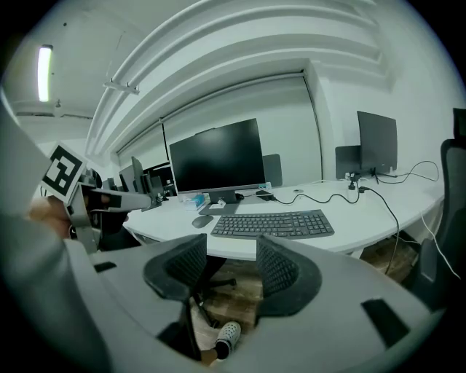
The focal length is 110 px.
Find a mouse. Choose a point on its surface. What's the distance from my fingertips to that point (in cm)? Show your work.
Where the fingertips would meet: at (226, 234), depth ≈ 10.7 cm
Mouse: at (202, 219), depth ≈ 49.7 cm
Forward = object depth - fingertip depth = 49.7 - 10.7 = 39.0 cm
Right of the fingertips ≈ -13.9 cm
Down from the fingertips ≈ 12.0 cm
Total distance = √(forward² + right² + down²) = √(39.0² + (-13.9)² + 12.0²) = 43.1 cm
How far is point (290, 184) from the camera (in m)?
1.004
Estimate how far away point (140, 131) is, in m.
1.360
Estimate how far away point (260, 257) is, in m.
0.096
